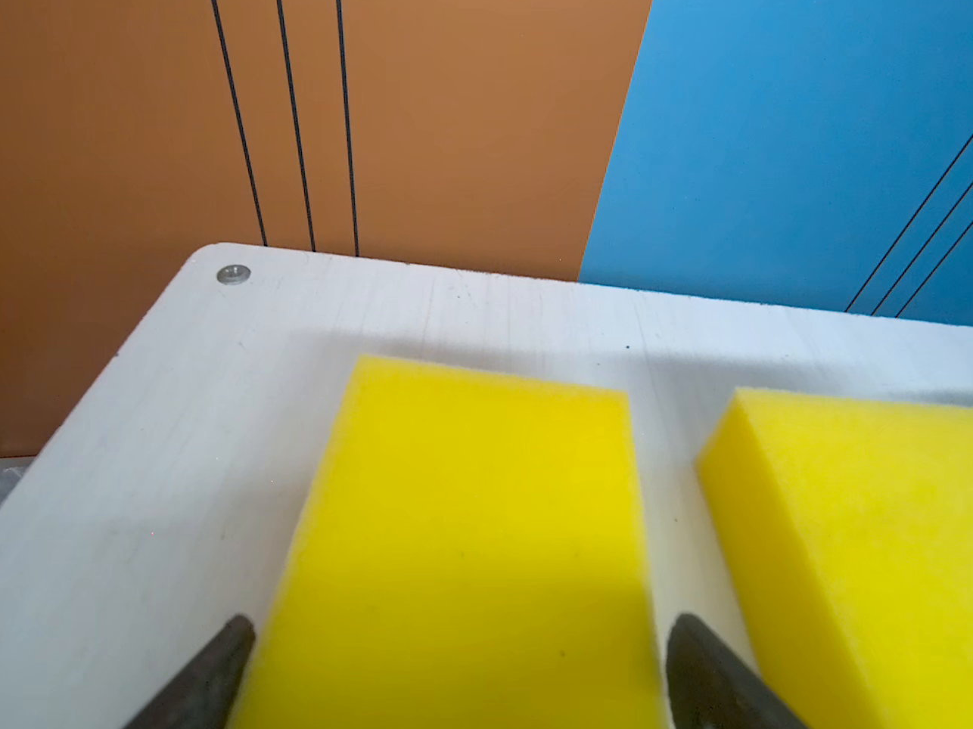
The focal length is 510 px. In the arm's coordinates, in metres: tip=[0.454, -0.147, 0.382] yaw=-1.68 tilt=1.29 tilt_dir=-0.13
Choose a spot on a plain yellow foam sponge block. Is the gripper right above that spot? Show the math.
Plain yellow foam sponge block: pixel (964, 640)
Going straight down, the gripper lands at: (461, 650)
Offset right in the picture ≈ 0.092 m
Offset up in the picture ≈ 0.000 m
Picture right, in the arm's axes = (cos(yaw), sin(yaw)) = (cos(-1.68), sin(-1.68)) = (-0.109, -0.994)
Picture up, in the arm's axes = (-sin(yaw), cos(yaw)) = (0.994, -0.109)
Move = offset right · picture right + offset up · picture up = 0.092 · (-0.109, -0.994) + 0.000 · (0.994, -0.109) = (-0.010, -0.091) m
Goal = tip + move = (0.454, -0.147) + (-0.010, -0.091) = (0.444, -0.238) m
Length of the move = √((-0.010)² + (-0.091)²) = 0.092 m
Lined up (within 0.02 m)? 0.092 ≥ 0.02, so no
